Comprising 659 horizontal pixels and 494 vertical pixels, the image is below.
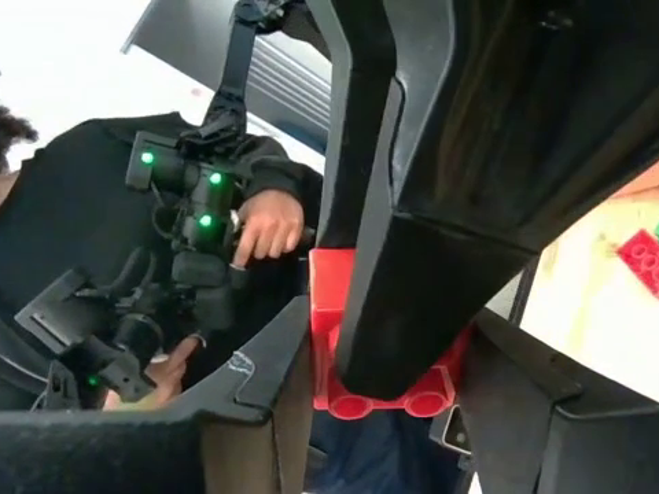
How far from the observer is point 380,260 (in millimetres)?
65

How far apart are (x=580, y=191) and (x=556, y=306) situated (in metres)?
0.459

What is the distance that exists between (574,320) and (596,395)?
43.3cm

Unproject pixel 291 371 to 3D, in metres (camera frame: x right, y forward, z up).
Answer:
(-0.006, 0.070, -0.019)

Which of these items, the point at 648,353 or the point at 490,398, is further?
the point at 648,353

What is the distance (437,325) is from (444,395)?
0.028 metres

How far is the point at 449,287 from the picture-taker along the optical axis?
0.070 m

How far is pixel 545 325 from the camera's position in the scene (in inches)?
18.27

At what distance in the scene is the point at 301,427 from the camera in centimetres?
8.0

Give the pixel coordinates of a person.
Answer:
(117, 247)

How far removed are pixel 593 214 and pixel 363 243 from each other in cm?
49.1

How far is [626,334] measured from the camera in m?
0.382

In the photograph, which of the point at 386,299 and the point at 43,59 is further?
the point at 43,59

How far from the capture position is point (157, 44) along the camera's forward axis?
2.961 metres

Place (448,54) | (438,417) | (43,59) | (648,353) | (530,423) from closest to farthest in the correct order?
(448,54), (530,423), (648,353), (438,417), (43,59)

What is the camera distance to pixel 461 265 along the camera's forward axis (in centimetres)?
6.7

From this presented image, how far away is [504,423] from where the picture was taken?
74 millimetres

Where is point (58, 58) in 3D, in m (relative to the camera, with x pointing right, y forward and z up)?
(-1.655, 2.766, 1.154)
